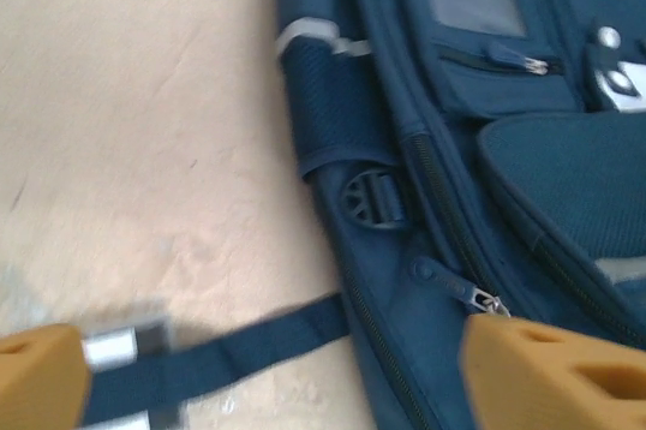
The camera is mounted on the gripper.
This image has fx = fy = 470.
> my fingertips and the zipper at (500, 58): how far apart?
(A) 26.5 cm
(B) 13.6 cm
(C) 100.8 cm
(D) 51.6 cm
(A)
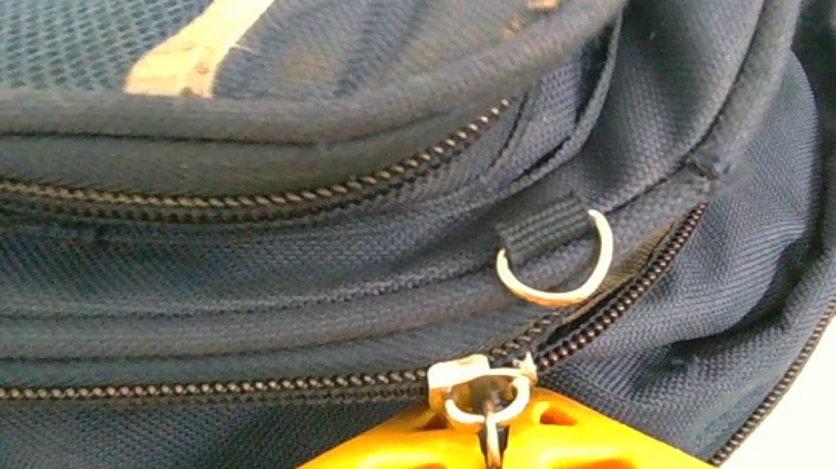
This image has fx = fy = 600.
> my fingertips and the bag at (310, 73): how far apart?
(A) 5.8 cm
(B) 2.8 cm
(A)
